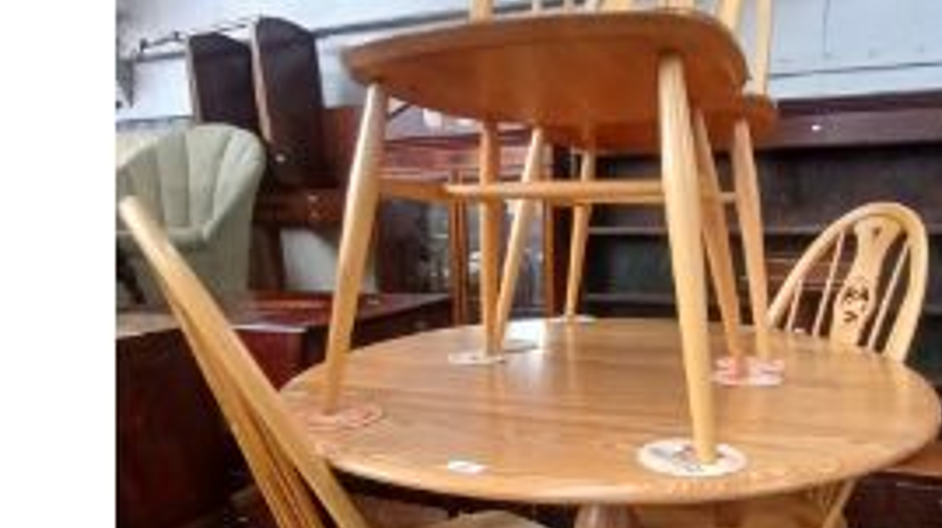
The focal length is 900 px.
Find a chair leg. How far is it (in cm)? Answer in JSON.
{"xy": [688, 250], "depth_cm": 85.9}
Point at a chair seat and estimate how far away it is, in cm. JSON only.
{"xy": [562, 71], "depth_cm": 93.8}
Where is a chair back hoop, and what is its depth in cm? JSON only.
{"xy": [285, 463], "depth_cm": 90.2}
